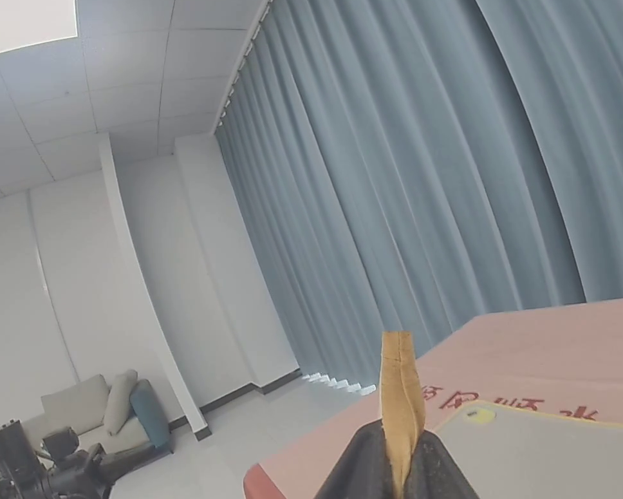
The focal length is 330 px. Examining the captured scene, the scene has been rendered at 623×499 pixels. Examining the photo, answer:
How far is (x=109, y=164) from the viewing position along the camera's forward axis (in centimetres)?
290.6

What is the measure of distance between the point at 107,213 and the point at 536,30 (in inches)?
155.24

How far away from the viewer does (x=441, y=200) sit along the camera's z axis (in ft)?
4.274

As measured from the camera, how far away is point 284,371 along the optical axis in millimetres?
3510

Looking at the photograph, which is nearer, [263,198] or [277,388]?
[263,198]

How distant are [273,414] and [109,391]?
1487 mm

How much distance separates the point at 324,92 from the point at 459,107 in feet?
3.116

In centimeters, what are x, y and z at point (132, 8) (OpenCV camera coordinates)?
(-120.7, -148.3, 179.9)

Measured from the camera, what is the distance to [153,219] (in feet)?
12.100

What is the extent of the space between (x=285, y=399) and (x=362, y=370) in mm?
1055

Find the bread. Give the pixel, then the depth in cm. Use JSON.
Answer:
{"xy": [398, 388], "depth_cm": 9.6}

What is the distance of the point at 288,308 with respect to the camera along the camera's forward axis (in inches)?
129.47

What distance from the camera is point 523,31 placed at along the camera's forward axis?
0.810m

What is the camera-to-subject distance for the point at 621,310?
0.374 meters

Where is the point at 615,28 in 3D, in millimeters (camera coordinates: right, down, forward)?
(801, -650, 577)

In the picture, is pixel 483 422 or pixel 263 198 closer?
pixel 483 422

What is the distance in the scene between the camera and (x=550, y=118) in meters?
0.810

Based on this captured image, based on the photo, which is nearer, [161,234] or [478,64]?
[478,64]
